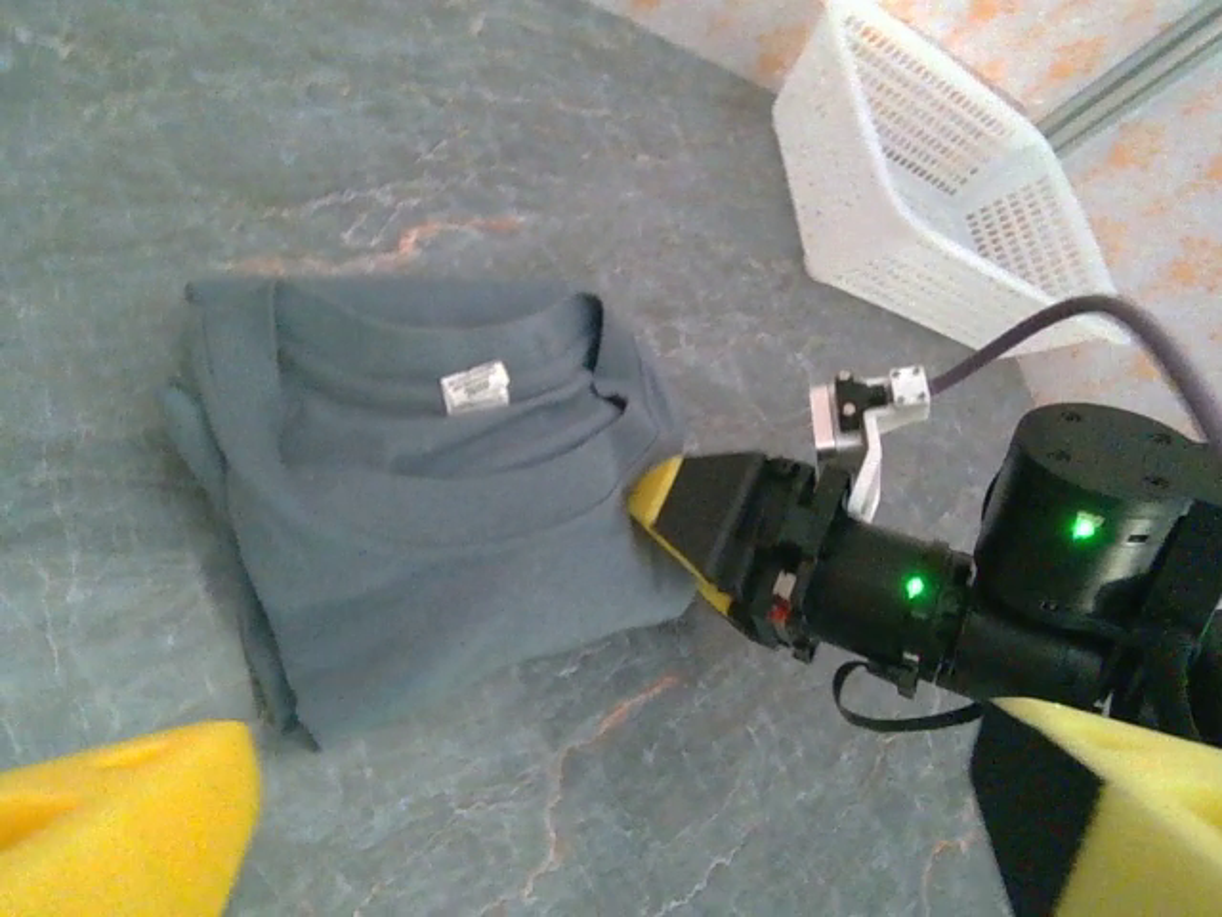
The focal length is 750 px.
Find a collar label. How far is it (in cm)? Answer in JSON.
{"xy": [476, 384], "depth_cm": 31.7}
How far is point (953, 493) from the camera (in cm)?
59.2
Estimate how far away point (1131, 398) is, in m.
0.731
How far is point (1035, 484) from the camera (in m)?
0.240
